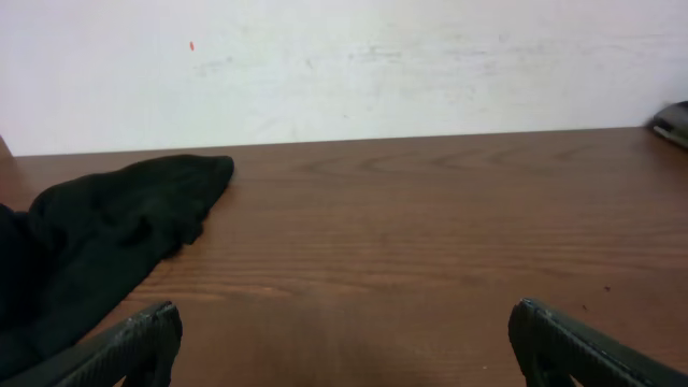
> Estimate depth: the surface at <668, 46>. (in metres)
Around 0.569 m.
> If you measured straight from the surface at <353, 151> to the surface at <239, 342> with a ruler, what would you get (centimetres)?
Close to 37.1 cm.
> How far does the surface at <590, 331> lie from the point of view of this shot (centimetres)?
Its depth is about 7.2 cm.
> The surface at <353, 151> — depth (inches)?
I'd say 22.9 in.
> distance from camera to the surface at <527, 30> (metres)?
The camera is 0.544 m from the surface at <527, 30>.
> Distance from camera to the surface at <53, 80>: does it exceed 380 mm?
Yes
